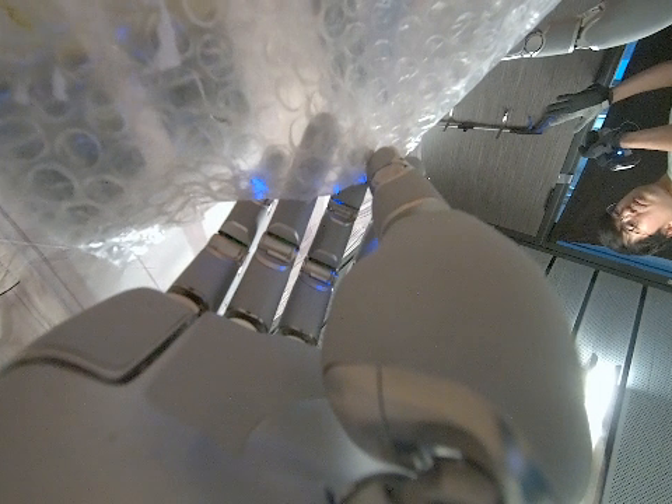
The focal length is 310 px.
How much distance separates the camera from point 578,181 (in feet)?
5.852

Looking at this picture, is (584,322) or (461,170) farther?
(461,170)

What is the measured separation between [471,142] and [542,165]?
40.2cm

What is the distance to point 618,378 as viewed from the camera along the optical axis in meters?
1.482

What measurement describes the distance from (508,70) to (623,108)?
542mm

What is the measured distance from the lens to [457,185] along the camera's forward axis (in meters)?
2.212

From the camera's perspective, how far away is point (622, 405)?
1.401m

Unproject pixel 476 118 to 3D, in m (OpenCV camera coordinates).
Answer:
(0.826, -0.736, 1.985)

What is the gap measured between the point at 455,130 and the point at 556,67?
0.534 metres

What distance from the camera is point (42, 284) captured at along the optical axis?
1.274ft

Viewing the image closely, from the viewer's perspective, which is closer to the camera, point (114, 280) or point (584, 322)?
point (114, 280)

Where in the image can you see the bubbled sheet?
(132, 126)

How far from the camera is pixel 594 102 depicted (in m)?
1.420

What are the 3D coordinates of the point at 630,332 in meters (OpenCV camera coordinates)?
(1.405, 0.362, 1.642)

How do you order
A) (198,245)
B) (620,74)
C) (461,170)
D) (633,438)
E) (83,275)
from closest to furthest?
(83,275), (198,245), (633,438), (620,74), (461,170)

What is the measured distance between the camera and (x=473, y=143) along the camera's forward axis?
2037 mm

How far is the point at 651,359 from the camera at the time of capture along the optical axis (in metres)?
1.547

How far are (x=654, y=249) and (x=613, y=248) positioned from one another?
11.2cm
